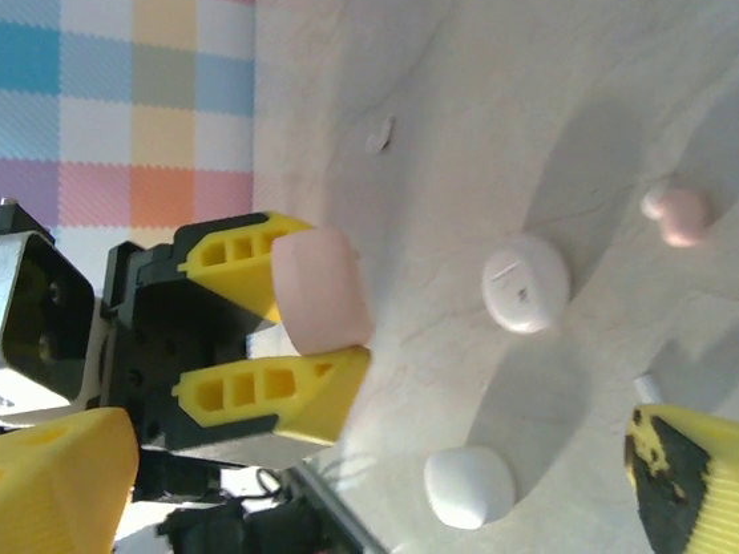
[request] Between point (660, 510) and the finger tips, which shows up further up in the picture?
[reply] the finger tips
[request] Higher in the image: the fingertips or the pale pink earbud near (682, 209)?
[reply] the pale pink earbud near (682, 209)
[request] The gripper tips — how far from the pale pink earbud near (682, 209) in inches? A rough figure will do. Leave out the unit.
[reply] 6
